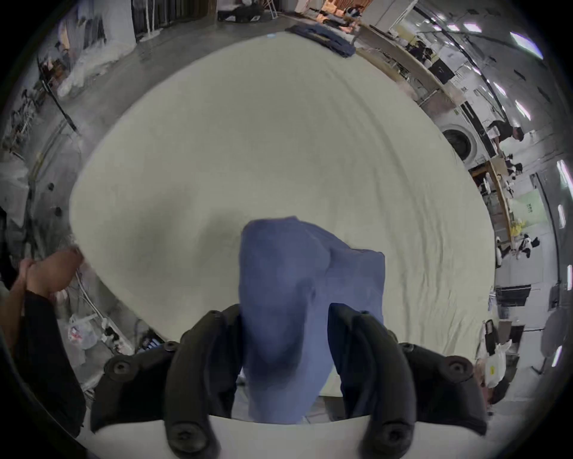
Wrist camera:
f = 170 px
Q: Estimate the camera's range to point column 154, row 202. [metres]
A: It's roughly 0.175 metres from the lens.
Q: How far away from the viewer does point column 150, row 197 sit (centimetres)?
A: I'd estimate 17.4 centimetres.
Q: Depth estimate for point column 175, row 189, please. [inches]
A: Depth: 7.3 inches.
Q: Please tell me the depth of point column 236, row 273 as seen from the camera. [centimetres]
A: Maybe 19.6 centimetres.
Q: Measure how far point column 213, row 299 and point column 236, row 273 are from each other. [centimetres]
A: Estimated: 4.3 centimetres.
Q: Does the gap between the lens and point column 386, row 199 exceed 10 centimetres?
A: Yes.
